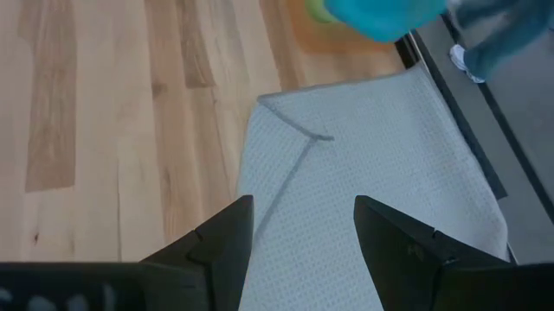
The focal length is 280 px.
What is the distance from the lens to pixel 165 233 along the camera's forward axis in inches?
12.08

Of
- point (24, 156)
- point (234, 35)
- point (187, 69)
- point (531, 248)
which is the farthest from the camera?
point (531, 248)

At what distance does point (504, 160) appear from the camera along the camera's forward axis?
1.587 metres

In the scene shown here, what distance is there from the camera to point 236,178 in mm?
346

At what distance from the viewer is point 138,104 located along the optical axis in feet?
1.161

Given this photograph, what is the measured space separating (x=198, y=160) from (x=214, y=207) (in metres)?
0.062

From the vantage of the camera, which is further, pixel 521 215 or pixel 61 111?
pixel 521 215

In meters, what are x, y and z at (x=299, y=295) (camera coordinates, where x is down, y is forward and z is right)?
(0.154, 0.311, 0.024)

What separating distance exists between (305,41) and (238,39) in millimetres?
106

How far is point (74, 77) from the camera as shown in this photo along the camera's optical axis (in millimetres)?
349

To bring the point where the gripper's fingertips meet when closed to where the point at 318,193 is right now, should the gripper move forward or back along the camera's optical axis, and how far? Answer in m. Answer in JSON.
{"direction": "forward", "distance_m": 0.250}

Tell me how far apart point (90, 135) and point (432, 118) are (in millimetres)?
470

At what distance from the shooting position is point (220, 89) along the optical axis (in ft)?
1.268

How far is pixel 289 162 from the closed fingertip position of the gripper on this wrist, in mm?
256

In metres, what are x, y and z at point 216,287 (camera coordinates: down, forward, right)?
(0.029, 0.062, -0.014)

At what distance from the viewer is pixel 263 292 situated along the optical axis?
0.995ft

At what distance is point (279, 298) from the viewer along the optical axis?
30.4 centimetres

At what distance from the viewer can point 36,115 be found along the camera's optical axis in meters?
0.324

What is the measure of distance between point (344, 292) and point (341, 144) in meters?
0.187

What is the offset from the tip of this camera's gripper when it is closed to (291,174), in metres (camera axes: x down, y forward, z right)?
(0.004, 0.251, 0.006)

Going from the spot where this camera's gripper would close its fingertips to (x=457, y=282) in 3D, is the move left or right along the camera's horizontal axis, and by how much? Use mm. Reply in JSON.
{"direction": "right", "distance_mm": 24}

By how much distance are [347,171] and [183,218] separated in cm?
21.6

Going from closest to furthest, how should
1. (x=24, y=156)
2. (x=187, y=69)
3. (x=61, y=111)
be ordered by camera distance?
(x=24, y=156), (x=61, y=111), (x=187, y=69)

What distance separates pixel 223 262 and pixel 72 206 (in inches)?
12.27

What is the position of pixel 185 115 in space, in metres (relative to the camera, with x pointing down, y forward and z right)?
(-0.054, 0.362, -0.119)

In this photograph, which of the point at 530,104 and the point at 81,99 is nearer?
the point at 81,99

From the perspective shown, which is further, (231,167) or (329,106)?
(329,106)
